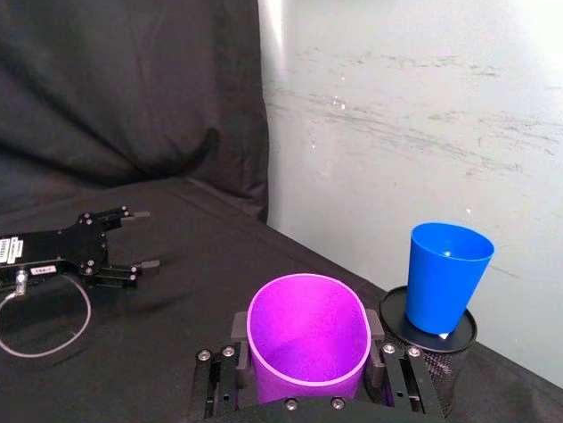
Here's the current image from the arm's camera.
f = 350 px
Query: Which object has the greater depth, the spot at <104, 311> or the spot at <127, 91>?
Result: The spot at <127, 91>.
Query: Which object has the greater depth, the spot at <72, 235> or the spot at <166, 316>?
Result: The spot at <166, 316>.
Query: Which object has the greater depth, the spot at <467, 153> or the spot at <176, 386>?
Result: The spot at <467, 153>.
